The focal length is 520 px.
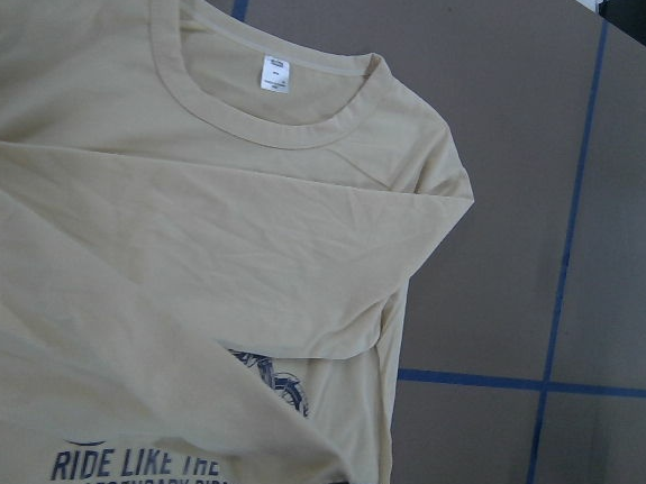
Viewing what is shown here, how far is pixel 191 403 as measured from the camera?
0.216 meters

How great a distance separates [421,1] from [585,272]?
0.337 m

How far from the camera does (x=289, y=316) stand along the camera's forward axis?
0.380m

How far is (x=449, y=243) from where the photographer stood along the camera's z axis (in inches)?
18.59

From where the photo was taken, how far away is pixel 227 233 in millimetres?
361

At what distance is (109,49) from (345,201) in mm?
194

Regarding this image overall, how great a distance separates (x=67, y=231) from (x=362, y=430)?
26.6cm

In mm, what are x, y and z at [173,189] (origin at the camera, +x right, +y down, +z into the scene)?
(-98, -35, 342)

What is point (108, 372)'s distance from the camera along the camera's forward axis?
8.58 inches

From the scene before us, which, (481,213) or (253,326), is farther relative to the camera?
(481,213)

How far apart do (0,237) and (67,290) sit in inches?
1.70

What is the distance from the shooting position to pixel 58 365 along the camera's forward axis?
0.727 ft

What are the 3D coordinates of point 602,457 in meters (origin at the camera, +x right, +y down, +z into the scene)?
(0.318, 0.246, 0.601)

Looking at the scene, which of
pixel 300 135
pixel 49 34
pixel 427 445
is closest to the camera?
pixel 49 34

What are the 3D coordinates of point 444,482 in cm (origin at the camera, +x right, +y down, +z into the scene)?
(11.0, 21.8, 47.8)

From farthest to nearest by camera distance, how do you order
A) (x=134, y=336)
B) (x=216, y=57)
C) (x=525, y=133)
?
(x=525, y=133), (x=216, y=57), (x=134, y=336)

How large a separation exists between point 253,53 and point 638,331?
0.553 metres

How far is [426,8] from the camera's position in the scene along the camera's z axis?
45.0 centimetres

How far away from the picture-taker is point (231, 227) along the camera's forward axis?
1.190ft

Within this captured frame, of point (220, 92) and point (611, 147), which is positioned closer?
point (220, 92)

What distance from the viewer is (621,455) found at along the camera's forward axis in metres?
0.620

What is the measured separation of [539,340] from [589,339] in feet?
0.270

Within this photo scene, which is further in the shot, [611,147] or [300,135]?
[611,147]
